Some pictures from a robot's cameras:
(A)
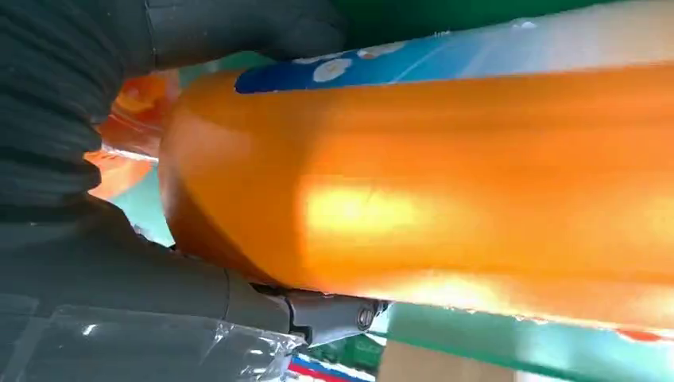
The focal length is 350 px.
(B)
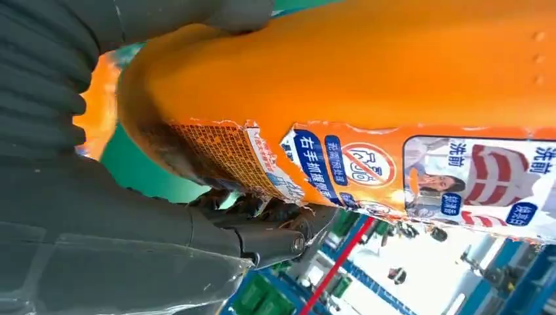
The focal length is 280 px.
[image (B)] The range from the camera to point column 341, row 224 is 245.1 cm.
